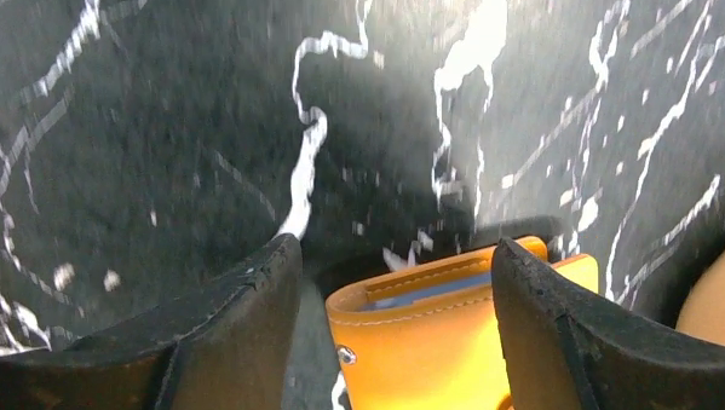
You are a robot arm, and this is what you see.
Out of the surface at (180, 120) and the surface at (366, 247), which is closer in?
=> the surface at (180, 120)
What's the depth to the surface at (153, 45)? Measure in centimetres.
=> 12.6 cm
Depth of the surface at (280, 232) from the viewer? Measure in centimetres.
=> 15.0 cm
